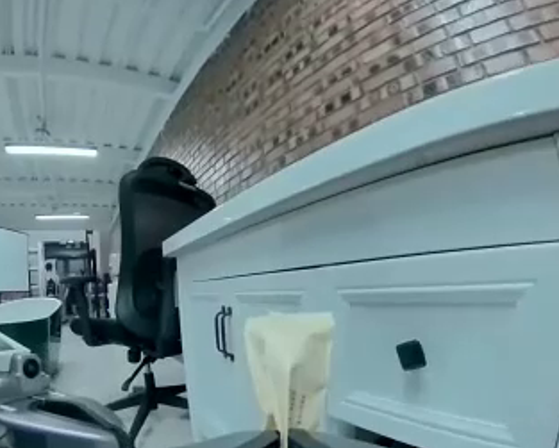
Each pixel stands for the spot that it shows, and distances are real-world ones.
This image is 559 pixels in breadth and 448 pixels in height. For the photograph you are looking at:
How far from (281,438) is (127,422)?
54.56 inches

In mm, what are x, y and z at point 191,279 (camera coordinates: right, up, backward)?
(-259, -155, -759)

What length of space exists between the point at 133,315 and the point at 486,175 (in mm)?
1062

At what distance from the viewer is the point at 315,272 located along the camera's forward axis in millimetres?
377

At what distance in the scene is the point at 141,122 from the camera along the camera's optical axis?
348.1 centimetres

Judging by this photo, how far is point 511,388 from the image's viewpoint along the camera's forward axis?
16.1cm

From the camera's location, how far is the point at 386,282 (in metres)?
0.285

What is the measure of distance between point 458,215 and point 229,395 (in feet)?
1.974

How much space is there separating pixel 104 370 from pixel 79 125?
3.203 metres

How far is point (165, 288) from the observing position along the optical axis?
1.009 meters

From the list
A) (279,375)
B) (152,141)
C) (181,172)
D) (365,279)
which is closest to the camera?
(279,375)

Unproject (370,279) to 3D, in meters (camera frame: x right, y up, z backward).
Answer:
(0.108, -0.062, -0.303)

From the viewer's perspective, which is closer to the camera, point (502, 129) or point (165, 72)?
point (502, 129)

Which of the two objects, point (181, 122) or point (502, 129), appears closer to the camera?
point (502, 129)

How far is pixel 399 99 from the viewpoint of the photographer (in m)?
0.795

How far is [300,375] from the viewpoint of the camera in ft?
0.340

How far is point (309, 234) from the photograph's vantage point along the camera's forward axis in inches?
15.58

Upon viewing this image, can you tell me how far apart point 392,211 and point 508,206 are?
4.70 inches

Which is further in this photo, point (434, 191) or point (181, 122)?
point (181, 122)

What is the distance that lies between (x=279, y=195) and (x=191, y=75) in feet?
8.351

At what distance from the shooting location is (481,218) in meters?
0.214

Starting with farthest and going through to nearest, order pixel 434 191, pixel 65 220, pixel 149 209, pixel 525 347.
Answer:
pixel 65 220 > pixel 149 209 > pixel 434 191 > pixel 525 347

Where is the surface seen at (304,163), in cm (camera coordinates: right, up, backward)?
(3.2, 8.0, -35.9)
